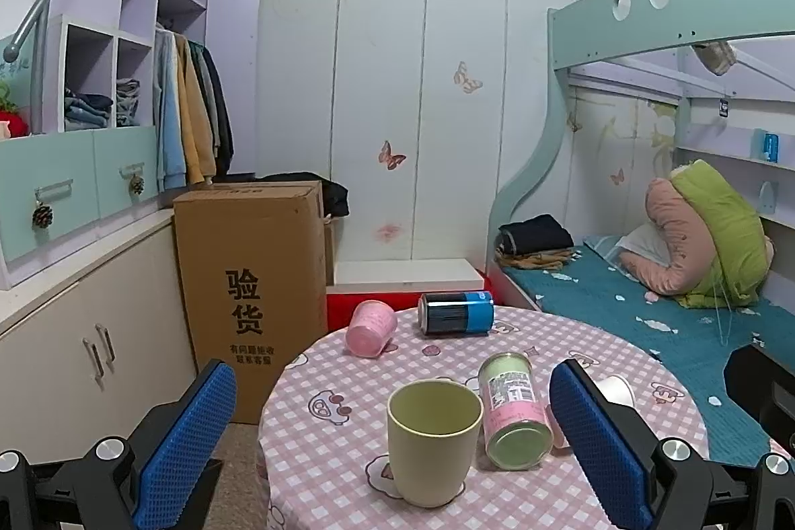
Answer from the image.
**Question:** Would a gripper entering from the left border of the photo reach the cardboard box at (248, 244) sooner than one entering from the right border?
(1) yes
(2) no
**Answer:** 1

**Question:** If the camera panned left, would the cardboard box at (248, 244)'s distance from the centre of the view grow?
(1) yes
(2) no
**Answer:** 2

